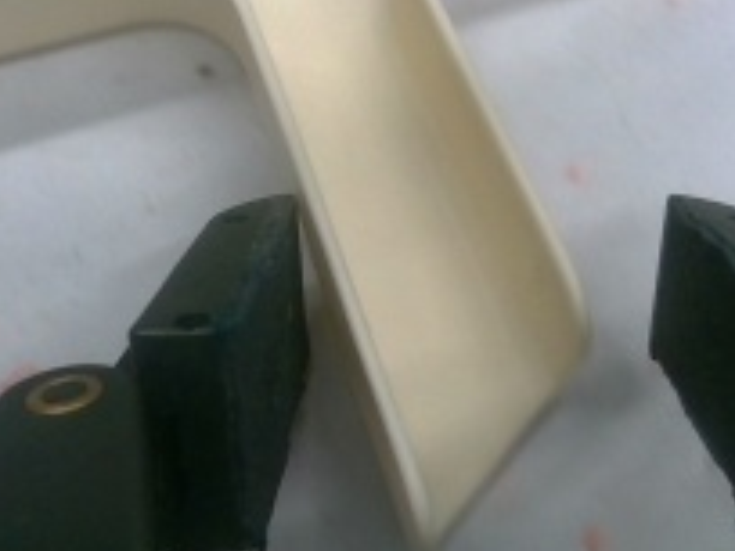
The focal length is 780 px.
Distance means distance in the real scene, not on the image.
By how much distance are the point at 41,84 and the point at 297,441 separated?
0.216 ft

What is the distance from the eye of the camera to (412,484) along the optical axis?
0.095 m

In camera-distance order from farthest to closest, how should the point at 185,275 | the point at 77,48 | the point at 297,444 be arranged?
the point at 77,48 > the point at 297,444 > the point at 185,275

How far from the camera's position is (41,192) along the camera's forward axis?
4.56 inches

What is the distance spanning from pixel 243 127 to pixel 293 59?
14mm

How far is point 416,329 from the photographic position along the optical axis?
109 millimetres

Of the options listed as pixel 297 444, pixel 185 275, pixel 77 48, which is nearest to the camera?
pixel 185 275

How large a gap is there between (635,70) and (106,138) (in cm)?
8.2

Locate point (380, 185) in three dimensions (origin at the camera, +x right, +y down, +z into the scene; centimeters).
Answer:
(0.2, -1.3, 11.6)

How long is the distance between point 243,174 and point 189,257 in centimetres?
3.3

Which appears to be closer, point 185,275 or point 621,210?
point 185,275

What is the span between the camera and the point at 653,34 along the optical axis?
0.126m

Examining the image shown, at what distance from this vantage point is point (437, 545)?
3.88 inches

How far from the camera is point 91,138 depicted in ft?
0.389

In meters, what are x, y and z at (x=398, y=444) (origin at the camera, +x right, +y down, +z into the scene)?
(0.004, 0.021, 0.094)

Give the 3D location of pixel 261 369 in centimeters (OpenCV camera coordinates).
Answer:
(-1.0, 0.9, 7.9)

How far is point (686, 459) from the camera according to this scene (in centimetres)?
10.3

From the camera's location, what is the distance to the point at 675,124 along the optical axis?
12.1cm

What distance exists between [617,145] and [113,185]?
0.247ft

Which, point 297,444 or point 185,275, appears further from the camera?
point 297,444

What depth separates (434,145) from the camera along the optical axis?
118mm

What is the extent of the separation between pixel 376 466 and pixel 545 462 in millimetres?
23
